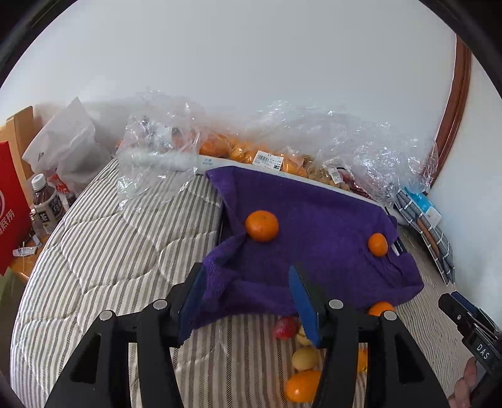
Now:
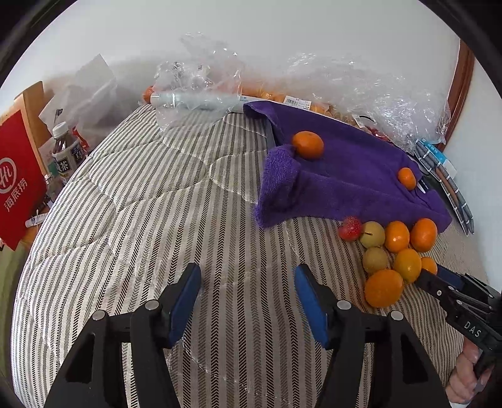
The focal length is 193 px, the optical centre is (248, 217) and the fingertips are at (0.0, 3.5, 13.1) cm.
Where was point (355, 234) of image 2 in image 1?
[287, 335]
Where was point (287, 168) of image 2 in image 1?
[214, 284]
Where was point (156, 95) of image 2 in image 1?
[124, 153]
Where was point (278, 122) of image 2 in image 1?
[233, 199]
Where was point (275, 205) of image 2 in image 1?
[204, 313]
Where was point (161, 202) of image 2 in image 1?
[116, 291]
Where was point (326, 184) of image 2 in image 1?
[259, 293]
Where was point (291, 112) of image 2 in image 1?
[255, 179]
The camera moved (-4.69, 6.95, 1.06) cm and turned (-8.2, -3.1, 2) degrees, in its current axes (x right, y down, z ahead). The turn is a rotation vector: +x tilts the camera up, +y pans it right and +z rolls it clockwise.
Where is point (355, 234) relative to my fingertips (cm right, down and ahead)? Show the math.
Same point in image 1: (287, 335)
Lens distortion: too large to triangulate
Estimated depth ≈ 15.1 cm
Right of the camera ≈ 9.5 cm
Down from the camera ≈ 1.5 cm
Offset = (right, down, depth) - fingertips = (9.5, 1.5, 15.1) - (0.0, 3.5, 13.1) = (9.5, -2.0, 2.0) cm
Between the fingers? no
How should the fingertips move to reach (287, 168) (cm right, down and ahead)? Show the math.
Same point in image 1: (214, 284)
Lens distortion: small
With the camera's turn undone = (214, 284) rotated by (8.2, 3.1, -2) degrees = (228, 255)
Parallax in y = 255 - 168 = 87 px
Pixels from centre = 255 - 217 = 38 px
Depth = (focal length × move down - pixels from centre × move ahead) / parallax = (193 × 6.95 - 38 × 1.06) / 87 = (1341.35 - 40.28) / 87 = 1301.07 / 87 = 15.0 cm
Right of the camera ≈ 3.2 cm
Down from the camera ≈ -3.9 cm
Offset = (right, down, depth) - fingertips = (3.2, -3.9, 15.0) - (0.0, 3.5, 13.1) = (3.2, -7.4, 1.9) cm
Between the fingers? no
